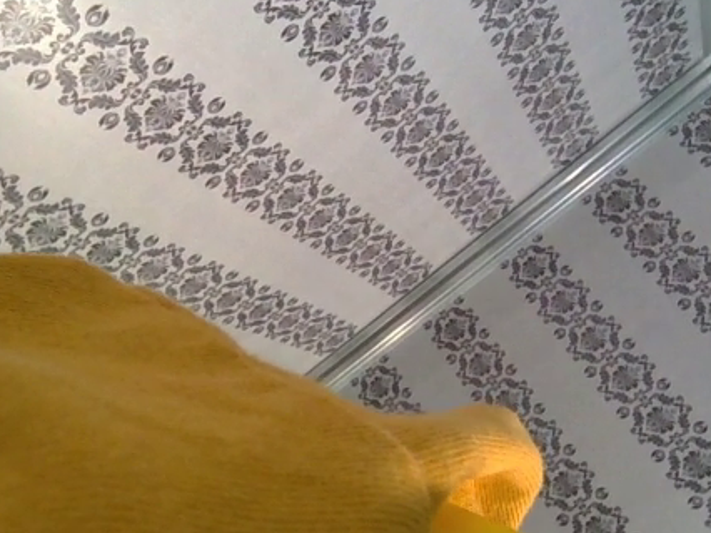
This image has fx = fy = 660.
Q1. Which is farther out, the cloth @ (104, 468) or the point at (408, 186)?
A1. the point at (408, 186)

Q2. Relative to the camera, is the point at (383, 57) farther off than the point at (324, 276)?
A2. no

Q3. Is the point at (623, 152) set back farther from the camera than the point at (44, 416)?
A3. yes

Q4. Hey, which is nearer the camera, the point at (209, 502) or the point at (690, 104)?
A4. the point at (209, 502)

